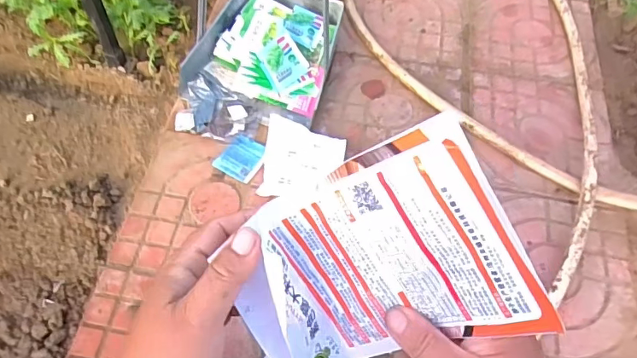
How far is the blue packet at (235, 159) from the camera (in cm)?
92.2
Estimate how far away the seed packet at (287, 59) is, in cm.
99.5
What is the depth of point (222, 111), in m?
0.963
